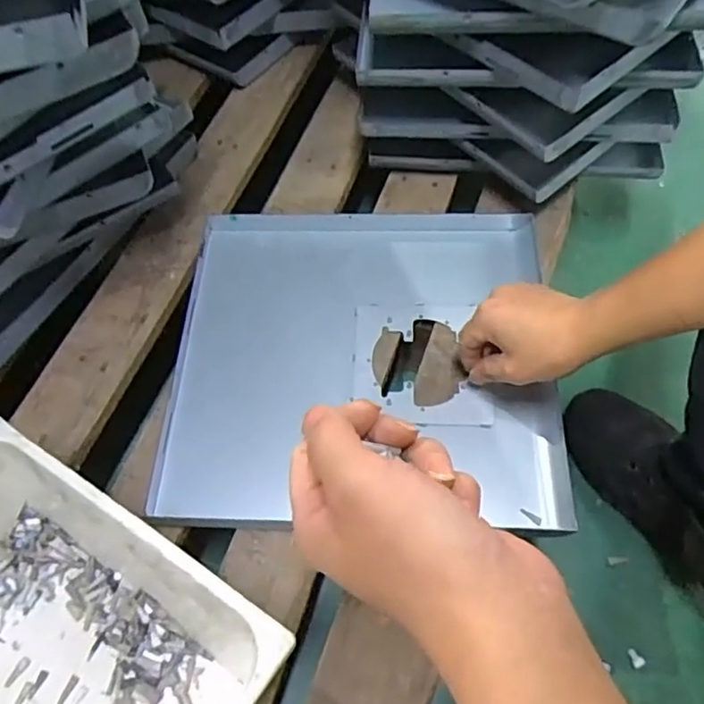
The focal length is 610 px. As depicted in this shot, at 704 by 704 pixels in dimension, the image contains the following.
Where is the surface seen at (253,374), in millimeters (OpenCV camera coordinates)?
(-93, 22, 575)

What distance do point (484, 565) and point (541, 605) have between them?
2.4 cm

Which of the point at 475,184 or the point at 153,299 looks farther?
the point at 475,184

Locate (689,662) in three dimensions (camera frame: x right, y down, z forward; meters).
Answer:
(0.298, 0.274, 0.538)

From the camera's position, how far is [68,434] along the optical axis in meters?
0.547

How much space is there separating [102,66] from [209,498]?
0.335 meters

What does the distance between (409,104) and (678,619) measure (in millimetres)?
556

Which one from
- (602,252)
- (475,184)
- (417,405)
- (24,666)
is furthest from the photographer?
(602,252)

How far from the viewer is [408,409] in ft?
1.804

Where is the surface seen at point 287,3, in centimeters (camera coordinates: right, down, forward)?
(-7.8, -42.0, 73.2)

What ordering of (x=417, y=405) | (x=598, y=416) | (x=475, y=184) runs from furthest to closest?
(x=475, y=184) → (x=598, y=416) → (x=417, y=405)

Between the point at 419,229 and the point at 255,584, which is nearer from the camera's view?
the point at 255,584

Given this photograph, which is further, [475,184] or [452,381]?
[475,184]

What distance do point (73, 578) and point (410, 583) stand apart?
0.374m

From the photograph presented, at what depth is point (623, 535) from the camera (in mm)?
593

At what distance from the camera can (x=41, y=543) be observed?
1.594 feet

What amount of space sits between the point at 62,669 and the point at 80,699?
0.027 m

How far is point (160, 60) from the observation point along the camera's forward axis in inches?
30.20

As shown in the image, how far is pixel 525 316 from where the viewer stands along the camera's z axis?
0.467 meters

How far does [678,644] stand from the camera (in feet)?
1.789

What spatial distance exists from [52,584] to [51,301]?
0.270 m

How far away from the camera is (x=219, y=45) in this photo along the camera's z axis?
718 mm

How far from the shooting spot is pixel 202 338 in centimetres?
59.1
